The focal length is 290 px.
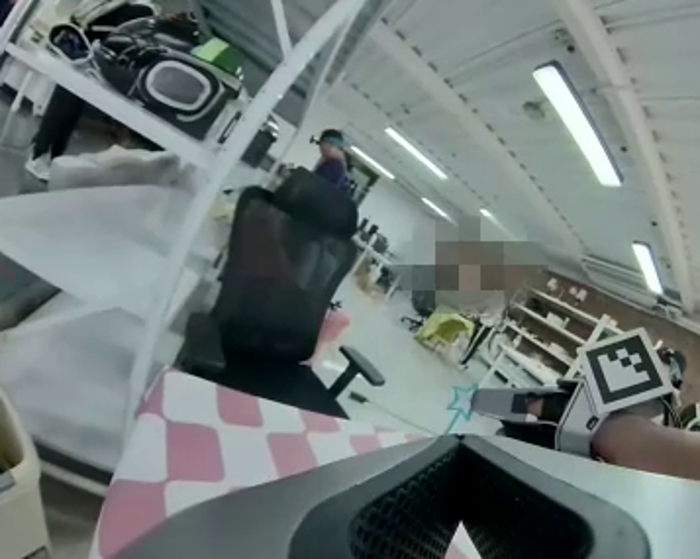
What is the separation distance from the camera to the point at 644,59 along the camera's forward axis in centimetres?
93.7

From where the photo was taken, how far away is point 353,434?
0.48m

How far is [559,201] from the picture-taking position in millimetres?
3199

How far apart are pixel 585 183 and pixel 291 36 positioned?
3.21 meters

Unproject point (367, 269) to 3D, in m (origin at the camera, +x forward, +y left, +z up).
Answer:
(5.595, -0.318, 0.183)

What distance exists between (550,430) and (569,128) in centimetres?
227.2

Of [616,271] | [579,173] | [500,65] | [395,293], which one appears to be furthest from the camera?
[395,293]

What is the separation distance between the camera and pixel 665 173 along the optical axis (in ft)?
4.68

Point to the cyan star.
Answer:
(459, 403)

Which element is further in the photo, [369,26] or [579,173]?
[579,173]

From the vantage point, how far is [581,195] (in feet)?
8.90

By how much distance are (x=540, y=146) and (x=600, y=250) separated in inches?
88.50

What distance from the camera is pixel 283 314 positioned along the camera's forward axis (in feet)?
3.82

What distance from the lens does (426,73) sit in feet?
9.02

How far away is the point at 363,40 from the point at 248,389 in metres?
1.59

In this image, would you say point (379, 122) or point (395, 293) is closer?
point (379, 122)

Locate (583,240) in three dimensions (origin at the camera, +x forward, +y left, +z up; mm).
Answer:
(3620, -3571, 671)

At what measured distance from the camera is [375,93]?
415.1 cm
